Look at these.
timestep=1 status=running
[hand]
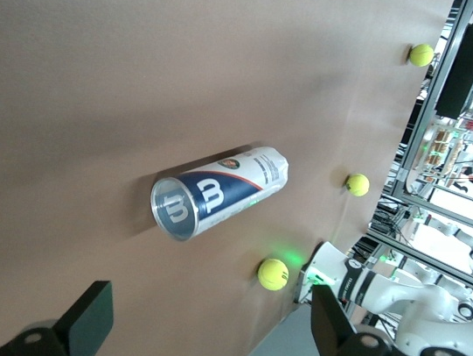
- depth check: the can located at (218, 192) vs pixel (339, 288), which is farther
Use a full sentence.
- In this photo, of the can located at (218, 192) and pixel (339, 288), the more distant one is pixel (339, 288).
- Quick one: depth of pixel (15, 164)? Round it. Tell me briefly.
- The image puts pixel (15, 164) at a depth of 27cm.
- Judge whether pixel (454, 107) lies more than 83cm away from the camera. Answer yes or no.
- Yes.
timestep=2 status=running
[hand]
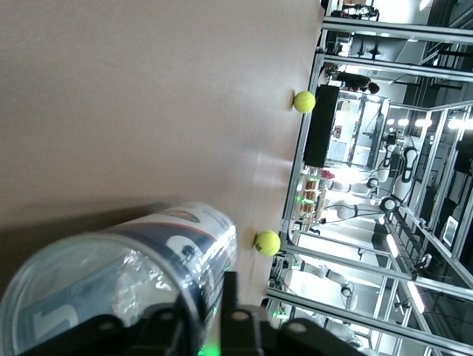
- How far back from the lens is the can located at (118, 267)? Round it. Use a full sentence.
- Looking through the camera, the can located at (118, 267) is about 19cm away.
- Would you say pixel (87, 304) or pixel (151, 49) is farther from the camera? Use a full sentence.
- As for pixel (87, 304) and pixel (151, 49), the farther away is pixel (151, 49).
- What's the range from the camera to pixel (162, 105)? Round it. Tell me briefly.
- The scene depth at pixel (162, 105) is 27cm.
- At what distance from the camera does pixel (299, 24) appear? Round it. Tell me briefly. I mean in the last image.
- Pixel (299, 24) has a depth from the camera of 87cm.
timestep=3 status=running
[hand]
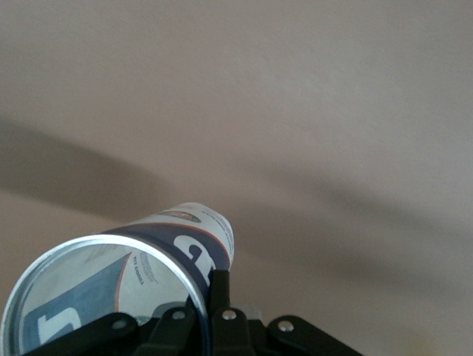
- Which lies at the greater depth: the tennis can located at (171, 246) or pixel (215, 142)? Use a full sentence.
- Between the tennis can located at (171, 246) and pixel (215, 142), the one lying at greater depth is pixel (215, 142).
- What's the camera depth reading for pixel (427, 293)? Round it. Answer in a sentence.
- The distance from the camera to pixel (427, 293) comes out to 60cm.
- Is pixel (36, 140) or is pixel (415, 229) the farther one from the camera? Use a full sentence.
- Out of pixel (36, 140) and pixel (415, 229), the one further from the camera is pixel (415, 229).
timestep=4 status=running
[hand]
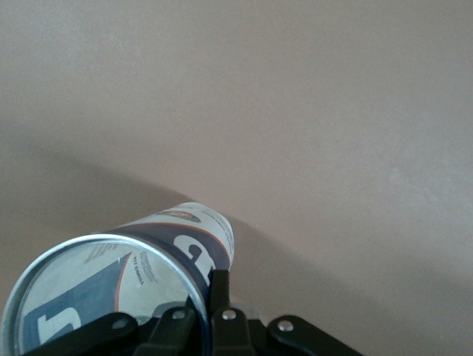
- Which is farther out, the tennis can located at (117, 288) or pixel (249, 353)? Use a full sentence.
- Comparing pixel (249, 353) and the tennis can located at (117, 288), the more distant object is the tennis can located at (117, 288).
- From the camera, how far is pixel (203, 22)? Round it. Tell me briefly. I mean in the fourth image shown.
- Pixel (203, 22) appears at a camera distance of 35cm.
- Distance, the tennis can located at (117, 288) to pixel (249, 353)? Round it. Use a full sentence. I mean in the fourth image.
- The distance of the tennis can located at (117, 288) from pixel (249, 353) is about 12cm.
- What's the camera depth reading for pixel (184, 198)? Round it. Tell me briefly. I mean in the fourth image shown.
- The camera is separated from pixel (184, 198) by 36cm.
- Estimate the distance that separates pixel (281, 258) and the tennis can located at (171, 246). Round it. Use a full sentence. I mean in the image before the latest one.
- Taking depth into account, pixel (281, 258) and the tennis can located at (171, 246) are 39cm apart.
